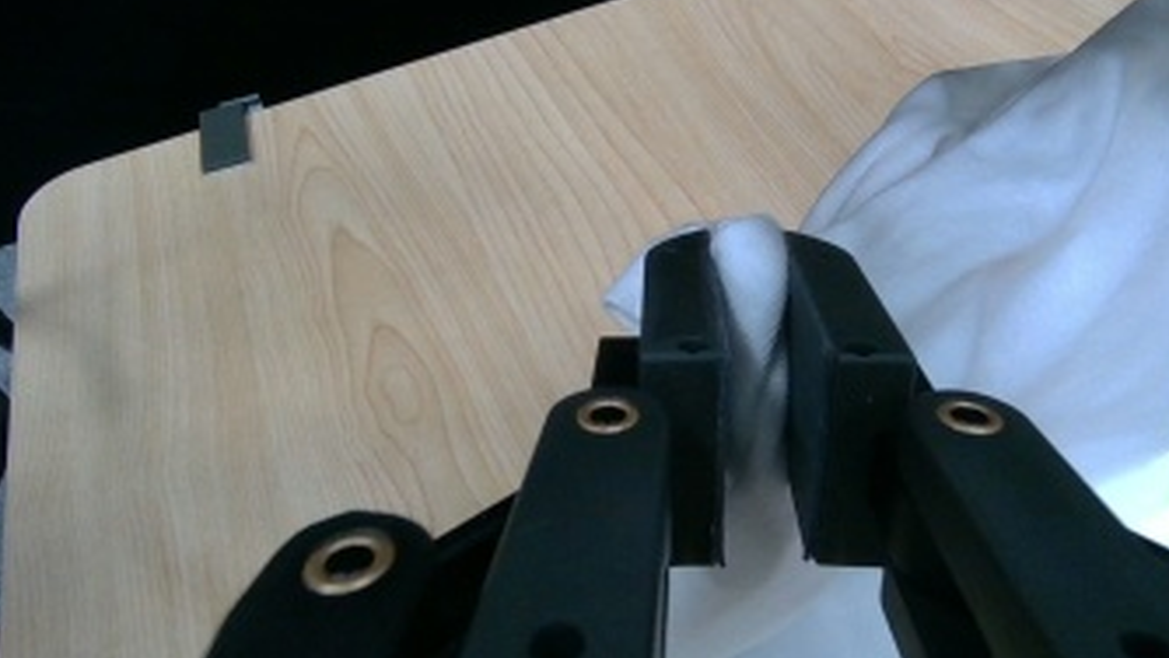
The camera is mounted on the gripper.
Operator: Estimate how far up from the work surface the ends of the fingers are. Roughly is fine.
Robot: ~14 cm.
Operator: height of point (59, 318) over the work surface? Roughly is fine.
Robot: ~0 cm.
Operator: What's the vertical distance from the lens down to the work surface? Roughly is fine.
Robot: ~23 cm.
